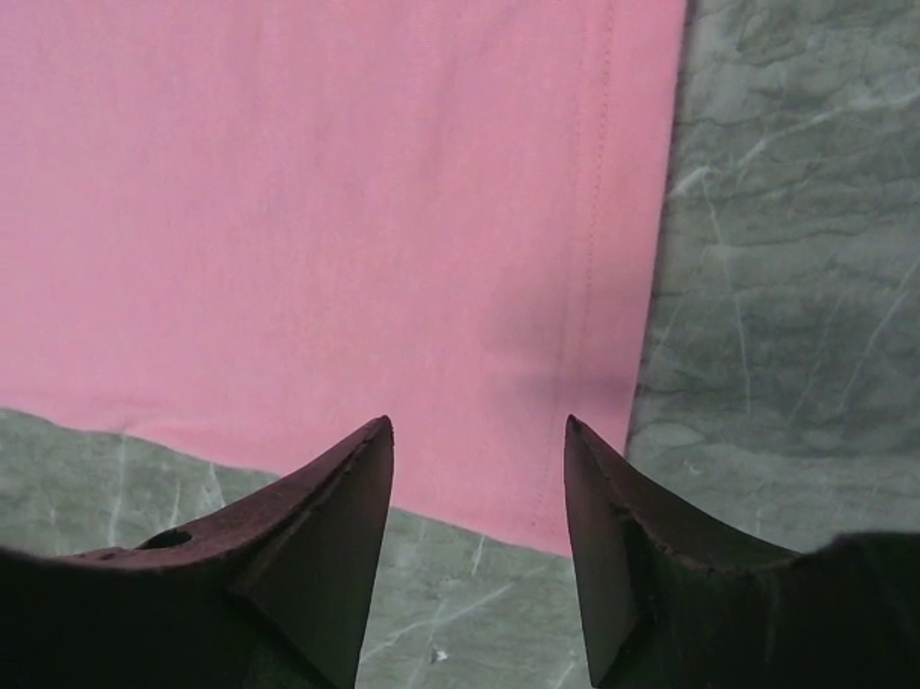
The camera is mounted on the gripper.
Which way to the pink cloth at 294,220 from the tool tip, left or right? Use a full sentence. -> In the photo, the pink cloth at 294,220 is found to the left of the gripper.
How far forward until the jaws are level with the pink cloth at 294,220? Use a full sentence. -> In the gripper's forward direction, the gap from the tips to the pink cloth at 294,220 measures 0.073 m.
